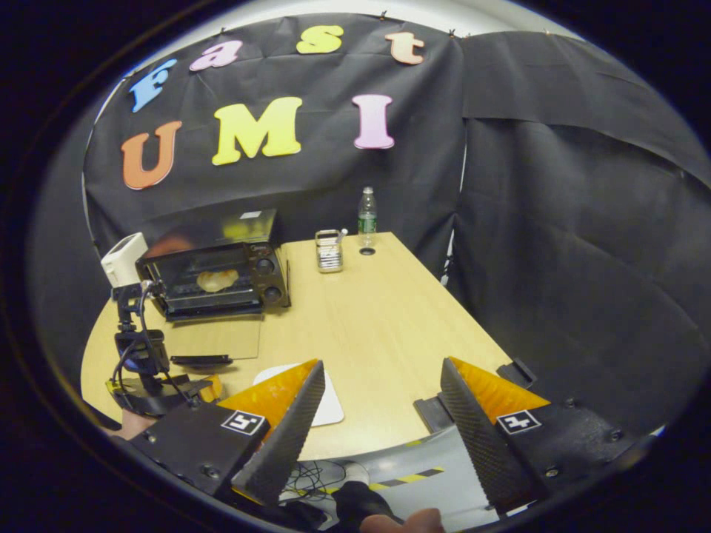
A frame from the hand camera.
Report the point-to-point distance between the surface at (386,264) and the surface at (492,163). Measure in cm.
About 72.9cm.

Camera-to-surface at (492,163) range? Measure in cm.
About 83.8cm.

When you look at this photo, can you tell me which of the two, the surface at (235,390) or the surface at (279,166), is positioned farther away from the camera that took it?
The surface at (279,166).

Tell me the distance from the camera to the surface at (269,414). Measure in cm.
About 7.8cm.

What's the camera's distance to the surface at (386,264)? Measure in cm.
About 73.5cm.

What's the camera's distance to the surface at (212,139)? Measure in cm.
About 68.2cm.

Please report the distance between the lens and the surface at (349,155). Measure in cm.
About 89.8cm.

